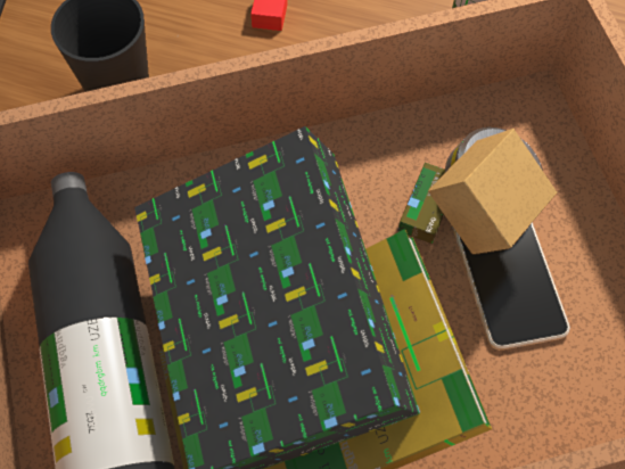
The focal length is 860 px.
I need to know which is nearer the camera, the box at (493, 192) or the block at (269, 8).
The box
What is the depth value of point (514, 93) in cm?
86.4cm
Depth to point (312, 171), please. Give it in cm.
62.9cm
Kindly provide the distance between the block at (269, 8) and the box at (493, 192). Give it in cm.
34.3cm
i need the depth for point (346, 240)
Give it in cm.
61.7cm
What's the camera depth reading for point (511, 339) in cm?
74.5cm
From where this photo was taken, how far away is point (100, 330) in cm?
66.3cm
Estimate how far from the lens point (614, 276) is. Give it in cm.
78.0cm
